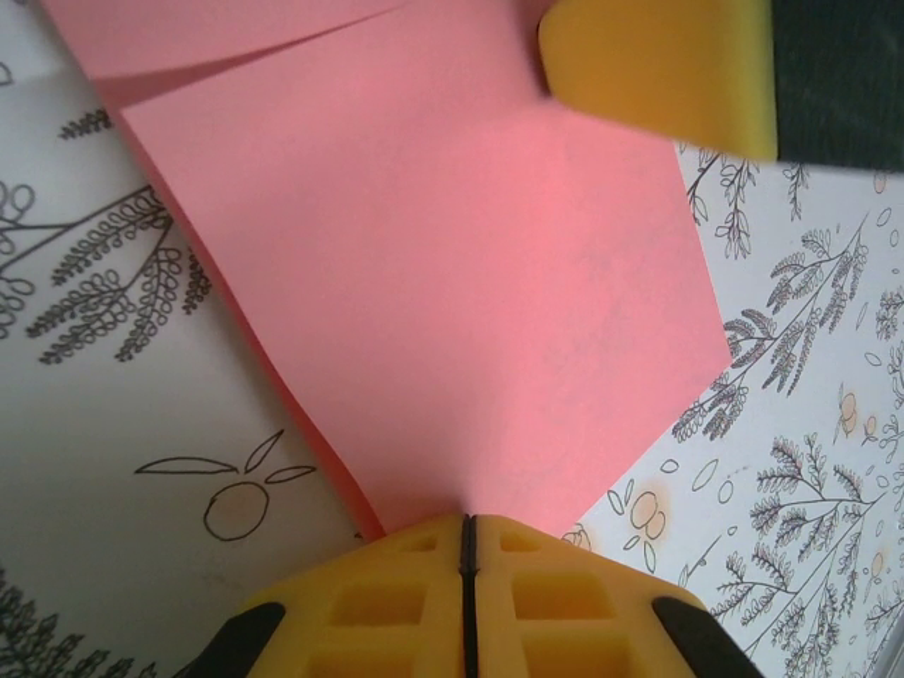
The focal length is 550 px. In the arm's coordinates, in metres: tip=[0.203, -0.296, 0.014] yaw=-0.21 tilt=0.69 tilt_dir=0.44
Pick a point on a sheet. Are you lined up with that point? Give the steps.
Sheet: at (452, 283)
Spot straight below the gripper: (460, 536)
Offset right in the picture ~ -0.003 m
Offset up in the picture ~ 0.043 m
Picture right, in the arm's axes = (cos(yaw), sin(yaw)) = (cos(-0.21), sin(-0.21)) = (0.978, -0.208)
Picture up, in the arm's axes = (-sin(yaw), cos(yaw)) = (0.208, 0.978)
Move = offset right * picture right + offset up * picture up = -0.003 * (0.978, -0.208) + 0.043 * (0.208, 0.978) = (0.006, 0.043) m
Target = tip + move = (0.203, -0.296) + (0.006, 0.043) = (0.209, -0.253) m
Length of the move = sqrt(0.006**2 + 0.043**2) = 0.043 m
Lined up (within 0.02 m)? 0.043 >= 0.02, so no
